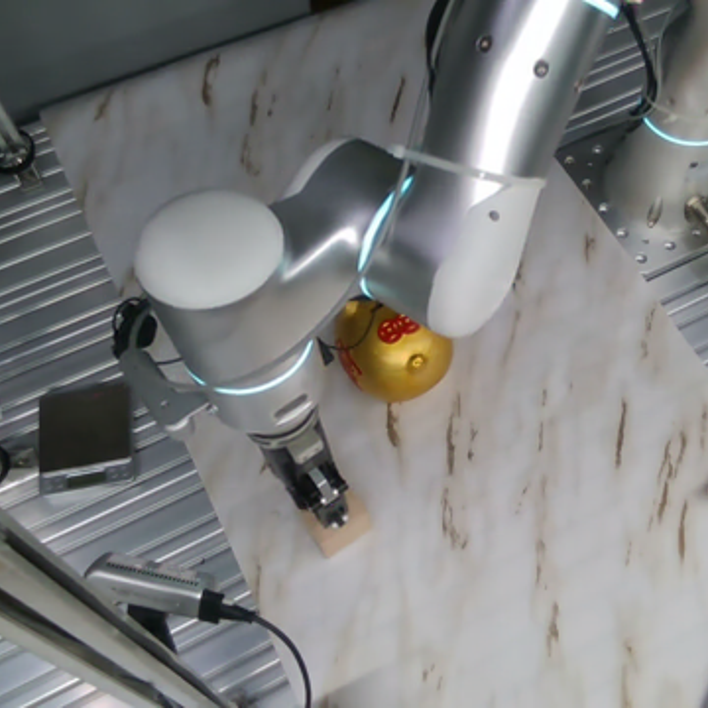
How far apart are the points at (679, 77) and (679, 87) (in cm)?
1.2
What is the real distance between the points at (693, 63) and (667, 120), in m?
0.090
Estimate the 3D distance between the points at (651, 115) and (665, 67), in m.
0.072
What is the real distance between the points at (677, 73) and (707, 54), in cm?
4.6
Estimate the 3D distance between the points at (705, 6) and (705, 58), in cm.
6.2
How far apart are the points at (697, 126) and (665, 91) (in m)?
0.057
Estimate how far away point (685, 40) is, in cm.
97.2
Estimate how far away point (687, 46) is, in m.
0.973
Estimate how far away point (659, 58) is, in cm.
102.0
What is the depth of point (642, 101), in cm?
109.0
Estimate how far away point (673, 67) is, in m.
1.002
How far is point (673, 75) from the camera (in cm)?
100.8
